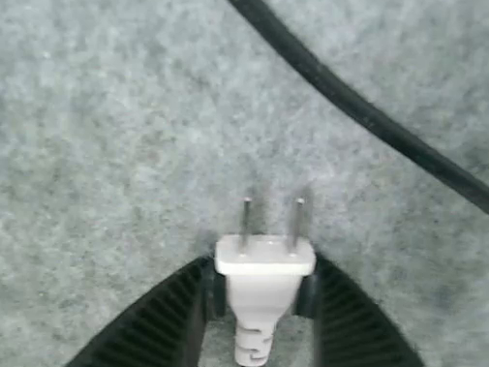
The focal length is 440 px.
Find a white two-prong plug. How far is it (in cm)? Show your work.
Position in the image: (264, 268)
Edge pixels: (227, 288), (313, 270)
Size in the image = sqrt((313 - 227)^2 + (288 - 270)^2) = 88 px
Physical size ≈ 2.2 cm
Depth = focal length * physical size / size in the image = 440 * 2.2 / 88 = 11.0 cm
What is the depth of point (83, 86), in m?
0.10
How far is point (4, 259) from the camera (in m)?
0.11
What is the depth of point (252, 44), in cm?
9.9
